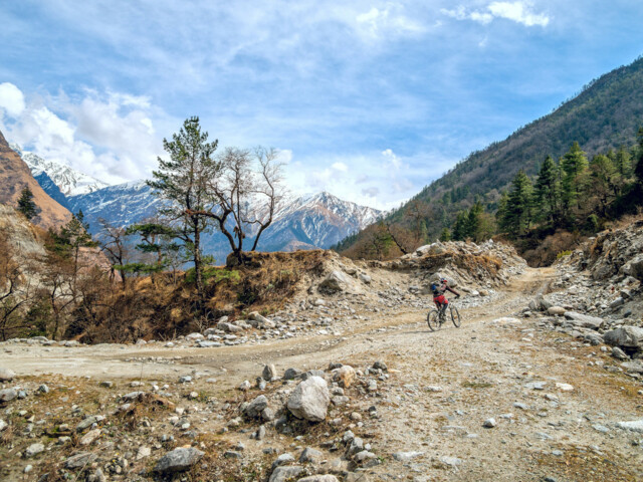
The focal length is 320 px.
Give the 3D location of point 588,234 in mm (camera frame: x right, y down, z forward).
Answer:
(38761, -949, 45844)

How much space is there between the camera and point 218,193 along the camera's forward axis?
2128 centimetres

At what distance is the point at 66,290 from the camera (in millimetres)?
24453

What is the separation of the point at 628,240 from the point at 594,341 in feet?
43.1

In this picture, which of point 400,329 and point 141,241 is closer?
point 400,329

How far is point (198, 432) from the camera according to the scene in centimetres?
543

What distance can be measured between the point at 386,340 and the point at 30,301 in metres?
27.4

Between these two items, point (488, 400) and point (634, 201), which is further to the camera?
point (634, 201)

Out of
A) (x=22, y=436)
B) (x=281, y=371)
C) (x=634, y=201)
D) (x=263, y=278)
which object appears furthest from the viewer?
(x=634, y=201)

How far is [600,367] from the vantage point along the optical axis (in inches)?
277

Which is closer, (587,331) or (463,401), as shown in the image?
(463,401)

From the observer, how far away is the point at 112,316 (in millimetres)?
21656

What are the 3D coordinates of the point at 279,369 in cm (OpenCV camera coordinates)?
(-110, 338, 832)

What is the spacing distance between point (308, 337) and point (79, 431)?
311 inches

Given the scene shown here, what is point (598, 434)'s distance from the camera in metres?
4.45

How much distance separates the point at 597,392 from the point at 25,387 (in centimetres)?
1104

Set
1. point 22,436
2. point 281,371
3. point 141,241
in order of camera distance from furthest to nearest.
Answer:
point 141,241
point 281,371
point 22,436

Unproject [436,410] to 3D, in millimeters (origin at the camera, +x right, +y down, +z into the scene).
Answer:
(2030, 2987, 5566)

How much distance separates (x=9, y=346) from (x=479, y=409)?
13669 millimetres

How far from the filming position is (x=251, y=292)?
19.5m

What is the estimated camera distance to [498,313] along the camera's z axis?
14.6 meters

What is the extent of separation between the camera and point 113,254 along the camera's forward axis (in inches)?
1161

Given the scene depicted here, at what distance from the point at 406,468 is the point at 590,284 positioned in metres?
18.4
